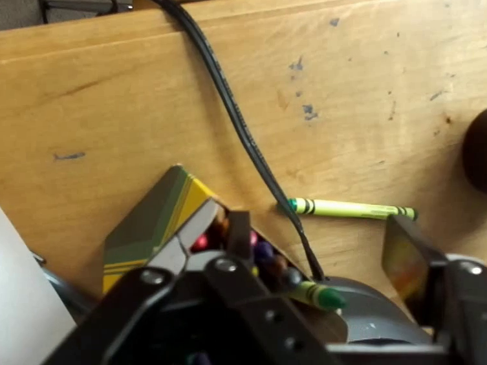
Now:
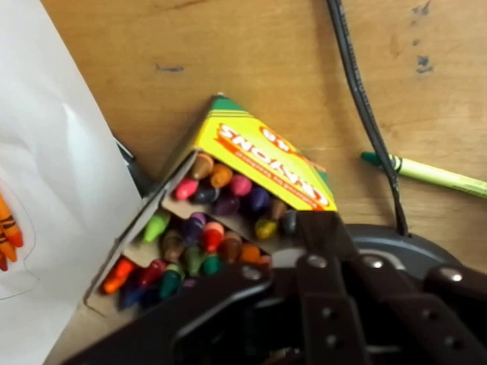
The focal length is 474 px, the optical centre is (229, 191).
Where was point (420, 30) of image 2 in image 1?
[300, 82]
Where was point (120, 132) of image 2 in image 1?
[23, 235]
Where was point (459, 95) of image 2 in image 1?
[344, 134]
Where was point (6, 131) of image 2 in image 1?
out of view
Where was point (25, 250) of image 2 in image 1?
out of view
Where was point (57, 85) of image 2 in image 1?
out of view
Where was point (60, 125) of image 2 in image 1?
out of view
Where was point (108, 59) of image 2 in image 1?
out of view
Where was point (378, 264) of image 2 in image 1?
on the gripper
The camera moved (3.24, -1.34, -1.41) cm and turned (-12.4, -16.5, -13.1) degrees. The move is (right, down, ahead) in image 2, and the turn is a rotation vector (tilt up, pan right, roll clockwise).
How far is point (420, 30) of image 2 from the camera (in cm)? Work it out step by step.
Match in image 1: (300, 82)
Lens distortion: small
Corrected for the turn = (300, 82) rotated by (12.4, 16.5, 13.1) degrees = (503, -11)
Parallax in x = 503 - 420 = 83 px
Pixels from centre = 503 - 229 = 274 px
Depth = (focal length · move right - pixels from centre · move ahead) / parallax = (474 · 3.24 - 274 · (-1.41)) / 83 = (1535.76 - (-386.34)) / 83 = 1922.1 / 83 = 23.2 cm
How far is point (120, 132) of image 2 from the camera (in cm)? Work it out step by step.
Match in image 1: (23, 235)
Lens distortion: small
Corrected for the turn = (23, 235) rotated by (12.4, 16.5, 13.1) degrees = (176, 103)
Parallax in x = 176 - 120 = 56 px
Pixels from centre = 176 - 229 = -53 px
Depth = (focal length · move right - pixels from centre · move ahead) / parallax = (474 · 3.24 - (-53) · (-1.41)) / 56 = (1535.76 - 74.73) / 56 = 1461.03 / 56 = 26.1 cm
